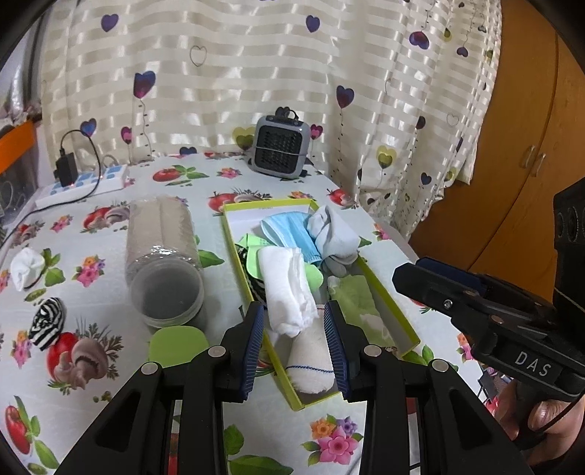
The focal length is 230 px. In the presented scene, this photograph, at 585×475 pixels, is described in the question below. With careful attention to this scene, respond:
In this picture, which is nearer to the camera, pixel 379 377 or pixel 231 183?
pixel 379 377

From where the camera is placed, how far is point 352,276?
0.260 m

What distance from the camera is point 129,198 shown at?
0.347m

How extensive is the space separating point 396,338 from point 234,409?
190 millimetres

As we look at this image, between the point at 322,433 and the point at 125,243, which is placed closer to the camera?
the point at 322,433

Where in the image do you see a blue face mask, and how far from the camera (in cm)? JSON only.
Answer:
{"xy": [289, 226], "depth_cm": 29.4}

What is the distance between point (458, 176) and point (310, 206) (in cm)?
76.1

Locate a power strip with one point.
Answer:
(81, 186)

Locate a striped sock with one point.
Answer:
(48, 322)

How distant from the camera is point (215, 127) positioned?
498mm

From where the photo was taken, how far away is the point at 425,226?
0.918 m

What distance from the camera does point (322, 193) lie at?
0.481 meters

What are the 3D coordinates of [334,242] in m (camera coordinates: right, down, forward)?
(0.049, 0.006, 0.265)

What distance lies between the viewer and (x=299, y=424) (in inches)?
6.02

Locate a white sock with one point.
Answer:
(25,267)

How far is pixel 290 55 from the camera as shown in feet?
1.392

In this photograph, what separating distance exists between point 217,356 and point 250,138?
58.4cm

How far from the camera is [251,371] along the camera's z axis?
76 mm

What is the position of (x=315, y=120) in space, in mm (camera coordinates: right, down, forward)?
(65, -334, 588)

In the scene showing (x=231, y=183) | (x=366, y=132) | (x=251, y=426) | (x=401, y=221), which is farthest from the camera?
(x=401, y=221)

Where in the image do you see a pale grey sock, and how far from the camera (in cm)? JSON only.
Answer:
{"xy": [336, 234], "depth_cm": 26.9}

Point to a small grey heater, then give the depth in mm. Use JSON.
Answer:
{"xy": [280, 145], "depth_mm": 450}

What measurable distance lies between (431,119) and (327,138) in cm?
42.8
